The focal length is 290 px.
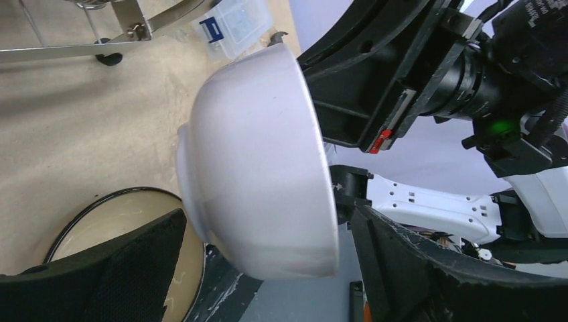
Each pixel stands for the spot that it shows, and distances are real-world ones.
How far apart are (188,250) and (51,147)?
0.458 ft

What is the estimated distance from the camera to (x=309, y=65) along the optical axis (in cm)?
17.4

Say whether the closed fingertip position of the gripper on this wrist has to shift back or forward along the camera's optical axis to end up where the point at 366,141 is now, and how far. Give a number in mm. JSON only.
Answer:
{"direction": "forward", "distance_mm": 44}

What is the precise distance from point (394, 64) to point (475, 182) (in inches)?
24.55

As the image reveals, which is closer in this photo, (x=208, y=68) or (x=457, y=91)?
(x=457, y=91)

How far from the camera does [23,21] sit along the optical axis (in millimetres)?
214

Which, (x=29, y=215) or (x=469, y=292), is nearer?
(x=469, y=292)

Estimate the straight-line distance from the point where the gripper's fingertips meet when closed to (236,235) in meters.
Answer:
0.05

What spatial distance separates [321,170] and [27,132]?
23.9 cm

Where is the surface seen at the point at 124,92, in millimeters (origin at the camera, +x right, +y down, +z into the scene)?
(-160, -70, 279)

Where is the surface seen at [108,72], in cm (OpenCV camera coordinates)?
(-16.8, -8.5, 26.7)

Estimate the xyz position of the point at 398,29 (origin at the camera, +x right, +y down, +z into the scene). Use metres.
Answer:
(0.058, -0.070, 0.150)

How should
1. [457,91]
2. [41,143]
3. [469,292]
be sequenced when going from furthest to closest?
[41,143] > [457,91] > [469,292]

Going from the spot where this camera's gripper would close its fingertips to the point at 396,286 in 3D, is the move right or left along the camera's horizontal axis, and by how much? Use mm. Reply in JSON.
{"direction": "right", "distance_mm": 47}

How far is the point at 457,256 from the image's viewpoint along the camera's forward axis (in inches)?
3.37

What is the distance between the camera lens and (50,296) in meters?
0.07

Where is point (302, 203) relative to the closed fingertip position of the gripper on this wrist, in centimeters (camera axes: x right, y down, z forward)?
(1.2, -1.2, -5.4)

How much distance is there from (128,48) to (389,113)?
26.2 cm

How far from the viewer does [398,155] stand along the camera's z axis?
0.70 m

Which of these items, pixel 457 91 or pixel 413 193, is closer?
pixel 457 91

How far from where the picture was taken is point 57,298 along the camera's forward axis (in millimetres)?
67

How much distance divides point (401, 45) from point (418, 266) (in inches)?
4.95

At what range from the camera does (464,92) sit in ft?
0.65

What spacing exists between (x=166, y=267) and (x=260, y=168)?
6.9cm

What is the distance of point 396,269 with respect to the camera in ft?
0.34

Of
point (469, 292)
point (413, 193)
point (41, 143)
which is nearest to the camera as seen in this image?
point (469, 292)

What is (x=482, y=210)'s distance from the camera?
41.2 cm
